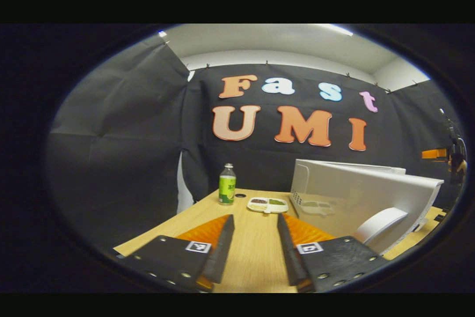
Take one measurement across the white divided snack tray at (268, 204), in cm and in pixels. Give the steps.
True span ≈ 17.4 cm
Edge pixels: (247, 203), (288, 207)
Span in pixels = √((288 - 247)² + (207 - 203)²) = 41 px
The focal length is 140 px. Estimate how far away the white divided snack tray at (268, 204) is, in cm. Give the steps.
Depth = focal length × true span / span in pixels = 140 × 17.4 / 41 = 59.4 cm
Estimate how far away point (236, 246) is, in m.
0.269
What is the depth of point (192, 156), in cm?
102.3
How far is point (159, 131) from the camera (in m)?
0.776
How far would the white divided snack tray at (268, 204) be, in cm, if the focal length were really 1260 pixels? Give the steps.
Depth = focal length × true span / span in pixels = 1260 × 17.4 / 41 = 534.7 cm
